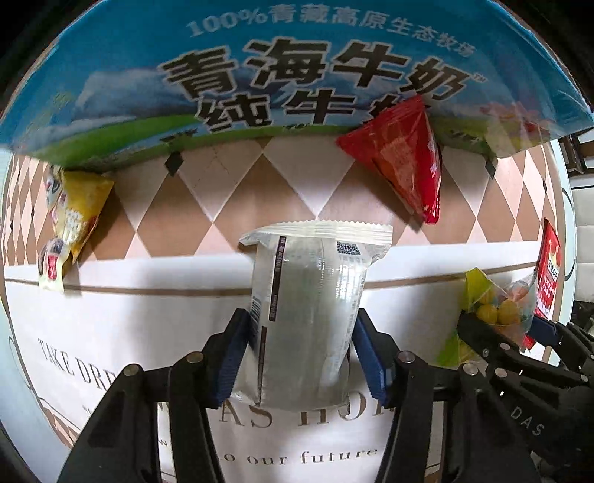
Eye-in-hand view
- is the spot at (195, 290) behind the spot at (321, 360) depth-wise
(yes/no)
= Yes.
